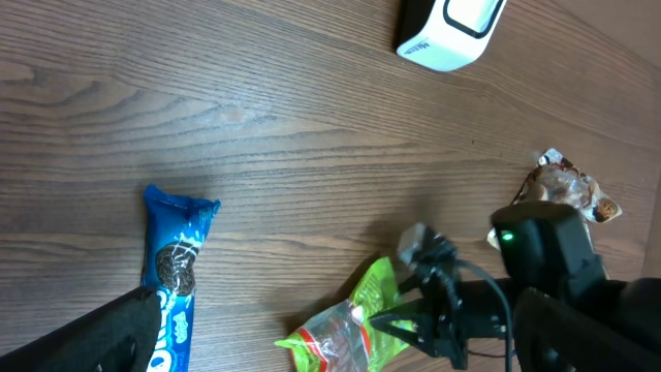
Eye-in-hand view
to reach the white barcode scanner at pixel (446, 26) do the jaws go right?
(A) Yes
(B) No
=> A
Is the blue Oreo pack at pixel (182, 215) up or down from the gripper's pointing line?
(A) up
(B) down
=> B
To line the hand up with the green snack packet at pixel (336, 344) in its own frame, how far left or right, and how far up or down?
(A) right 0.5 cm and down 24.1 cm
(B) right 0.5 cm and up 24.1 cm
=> A
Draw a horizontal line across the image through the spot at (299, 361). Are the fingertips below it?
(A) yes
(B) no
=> B
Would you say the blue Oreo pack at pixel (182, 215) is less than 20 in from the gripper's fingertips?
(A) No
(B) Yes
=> B
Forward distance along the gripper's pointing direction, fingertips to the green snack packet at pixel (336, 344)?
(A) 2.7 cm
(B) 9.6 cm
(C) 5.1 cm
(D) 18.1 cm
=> D
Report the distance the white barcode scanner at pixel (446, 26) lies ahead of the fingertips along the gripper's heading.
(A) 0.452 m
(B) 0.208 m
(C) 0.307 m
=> C
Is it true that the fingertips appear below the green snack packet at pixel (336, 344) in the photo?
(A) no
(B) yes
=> A
